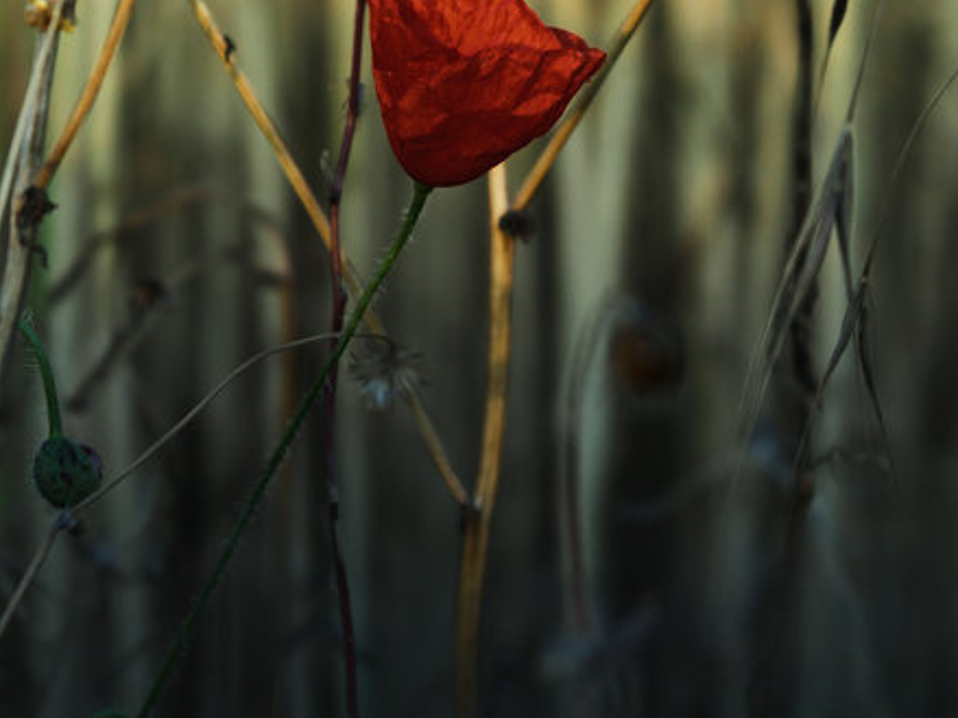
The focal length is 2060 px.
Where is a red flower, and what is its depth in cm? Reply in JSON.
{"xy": [465, 73], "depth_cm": 44.5}
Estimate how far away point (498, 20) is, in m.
0.44
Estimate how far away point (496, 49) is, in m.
0.44
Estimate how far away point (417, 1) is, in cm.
44.6
